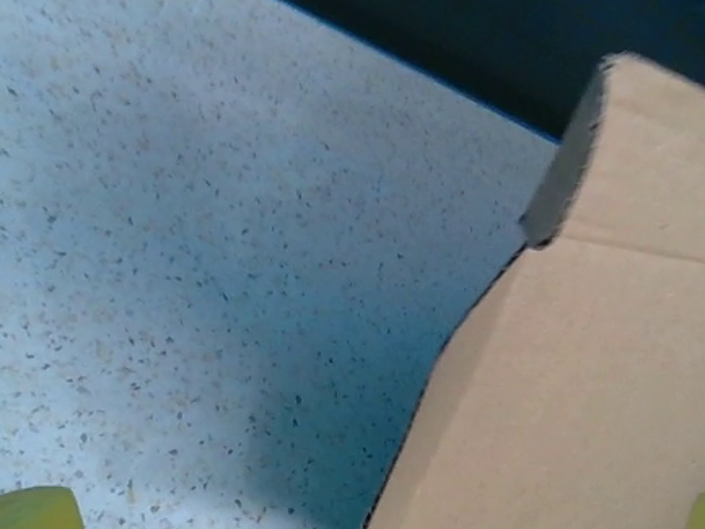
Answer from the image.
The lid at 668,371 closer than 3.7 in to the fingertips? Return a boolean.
False
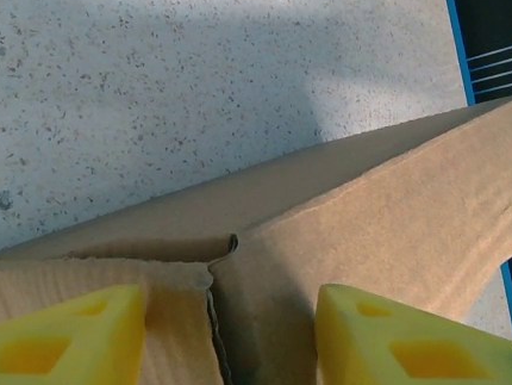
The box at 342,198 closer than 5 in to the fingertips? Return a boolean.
True
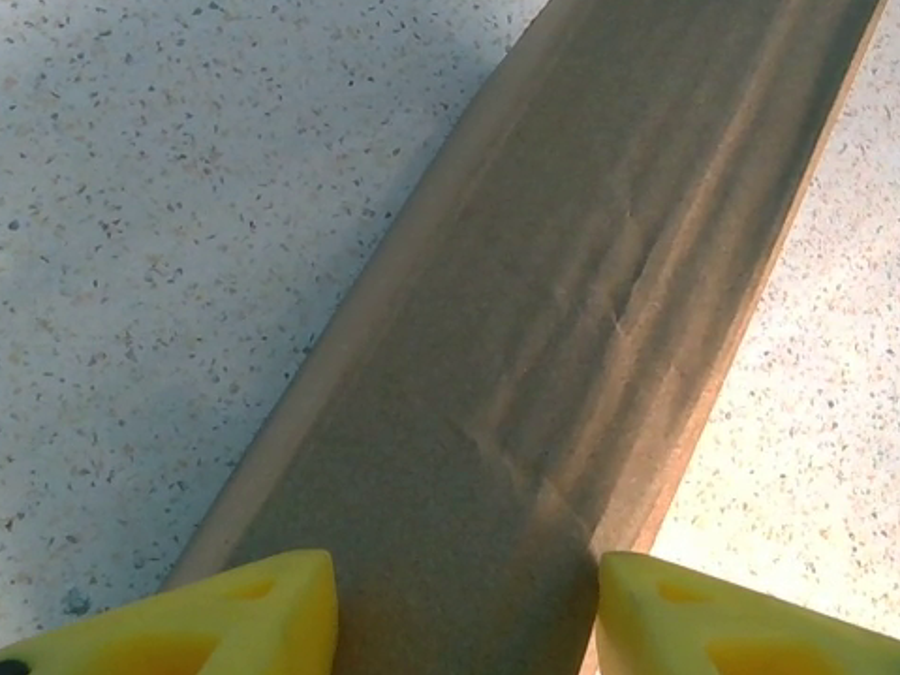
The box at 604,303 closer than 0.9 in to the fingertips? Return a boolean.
False
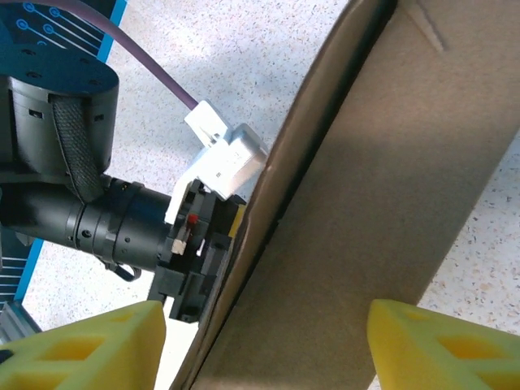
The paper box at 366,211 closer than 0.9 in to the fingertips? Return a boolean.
False
